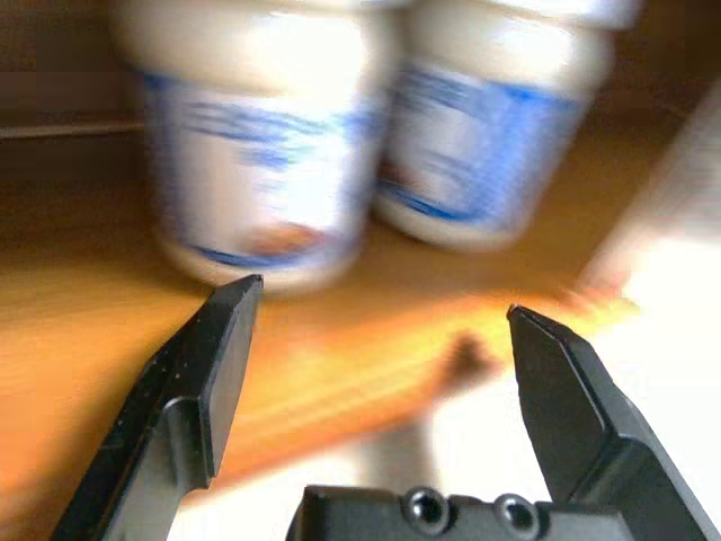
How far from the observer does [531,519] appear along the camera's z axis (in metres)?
0.06

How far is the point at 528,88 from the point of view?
0.13 m

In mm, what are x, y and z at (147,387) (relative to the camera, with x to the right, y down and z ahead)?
(-35, 19, 72)

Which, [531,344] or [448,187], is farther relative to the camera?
[448,187]

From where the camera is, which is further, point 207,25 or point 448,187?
point 448,187

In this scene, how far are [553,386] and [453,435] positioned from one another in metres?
0.04

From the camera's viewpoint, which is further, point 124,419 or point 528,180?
point 528,180

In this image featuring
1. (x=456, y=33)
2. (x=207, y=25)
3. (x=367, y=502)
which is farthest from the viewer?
(x=456, y=33)

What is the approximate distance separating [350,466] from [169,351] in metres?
0.06

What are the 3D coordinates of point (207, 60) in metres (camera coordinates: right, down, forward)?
(-0.031, -0.044, 0.090)

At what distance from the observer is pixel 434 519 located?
61mm

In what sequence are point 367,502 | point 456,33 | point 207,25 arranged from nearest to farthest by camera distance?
1. point 367,502
2. point 207,25
3. point 456,33

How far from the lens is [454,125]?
0.444 feet

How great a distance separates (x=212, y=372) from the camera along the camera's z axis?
0.07 m

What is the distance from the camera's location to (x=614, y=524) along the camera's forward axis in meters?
0.06

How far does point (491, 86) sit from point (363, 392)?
9.4 centimetres

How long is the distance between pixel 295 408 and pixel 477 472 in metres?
0.05

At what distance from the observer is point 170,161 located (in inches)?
4.38

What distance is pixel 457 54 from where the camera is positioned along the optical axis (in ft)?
0.40

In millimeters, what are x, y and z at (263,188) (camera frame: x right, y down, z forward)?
(-24, -21, 110)

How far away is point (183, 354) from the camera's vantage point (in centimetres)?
7.6
